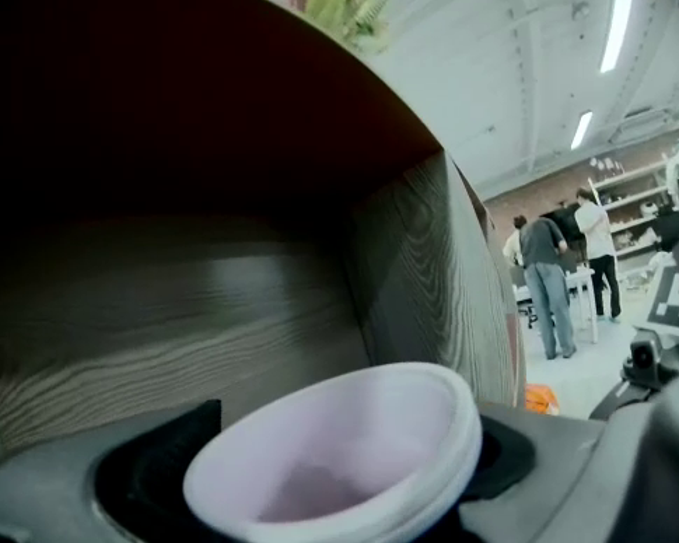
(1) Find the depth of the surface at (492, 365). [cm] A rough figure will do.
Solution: 14
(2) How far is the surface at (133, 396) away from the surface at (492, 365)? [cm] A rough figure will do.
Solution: 25
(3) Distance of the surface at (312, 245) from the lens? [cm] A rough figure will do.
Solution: 21
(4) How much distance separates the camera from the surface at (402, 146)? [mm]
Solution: 141
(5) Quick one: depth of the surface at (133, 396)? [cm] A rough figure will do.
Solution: 7
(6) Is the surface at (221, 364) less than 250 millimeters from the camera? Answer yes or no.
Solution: Yes.
